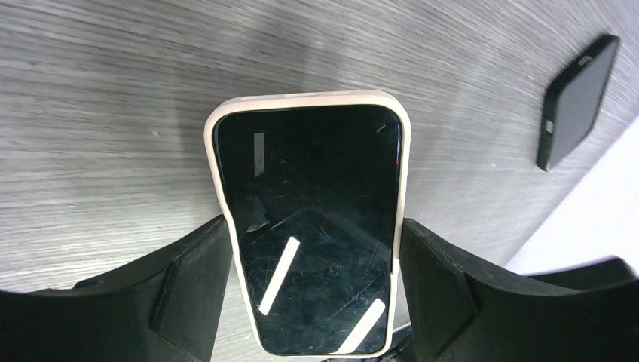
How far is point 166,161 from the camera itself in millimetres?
136

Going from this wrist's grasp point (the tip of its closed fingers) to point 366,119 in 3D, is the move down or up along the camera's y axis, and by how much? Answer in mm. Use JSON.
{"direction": "up", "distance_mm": 40}

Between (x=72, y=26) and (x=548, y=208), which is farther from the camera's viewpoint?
(x=548, y=208)

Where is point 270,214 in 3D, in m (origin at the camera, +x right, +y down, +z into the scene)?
(-0.020, 0.013, 0.133)

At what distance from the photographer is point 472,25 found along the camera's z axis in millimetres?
184

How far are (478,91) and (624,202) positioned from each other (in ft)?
1.709

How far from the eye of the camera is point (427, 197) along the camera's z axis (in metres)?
0.285

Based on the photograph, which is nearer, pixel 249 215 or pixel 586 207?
pixel 249 215

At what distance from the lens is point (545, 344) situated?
5.4cm

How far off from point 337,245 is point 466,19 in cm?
14.5

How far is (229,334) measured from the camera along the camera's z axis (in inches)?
9.75

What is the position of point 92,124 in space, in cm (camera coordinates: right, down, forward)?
(-8.0, -2.0, 11.3)

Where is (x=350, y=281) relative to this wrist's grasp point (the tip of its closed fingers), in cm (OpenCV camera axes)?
(1.8, 2.8, 0.1)

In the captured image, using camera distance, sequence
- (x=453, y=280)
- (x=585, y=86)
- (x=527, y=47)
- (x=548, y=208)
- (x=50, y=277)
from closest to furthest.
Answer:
1. (x=453, y=280)
2. (x=50, y=277)
3. (x=527, y=47)
4. (x=585, y=86)
5. (x=548, y=208)

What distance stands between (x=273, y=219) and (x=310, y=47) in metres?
0.075

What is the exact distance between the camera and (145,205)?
0.143 m

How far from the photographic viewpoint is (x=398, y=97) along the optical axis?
0.188 metres

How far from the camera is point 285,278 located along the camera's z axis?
5.94 inches

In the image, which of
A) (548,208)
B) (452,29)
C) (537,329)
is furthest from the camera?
(548,208)

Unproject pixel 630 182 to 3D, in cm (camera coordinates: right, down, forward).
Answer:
(51.8, 0.2, 53.7)

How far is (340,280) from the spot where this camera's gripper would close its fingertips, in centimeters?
3.0

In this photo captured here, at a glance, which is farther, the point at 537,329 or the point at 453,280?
the point at 453,280

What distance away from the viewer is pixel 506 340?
6.1cm

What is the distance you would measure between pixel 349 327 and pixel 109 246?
12.1cm

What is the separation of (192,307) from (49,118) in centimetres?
7.8

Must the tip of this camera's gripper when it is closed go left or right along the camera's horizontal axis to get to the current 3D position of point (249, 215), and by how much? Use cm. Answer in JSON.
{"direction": "left", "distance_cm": 2.5}

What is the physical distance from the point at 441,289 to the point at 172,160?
0.374ft
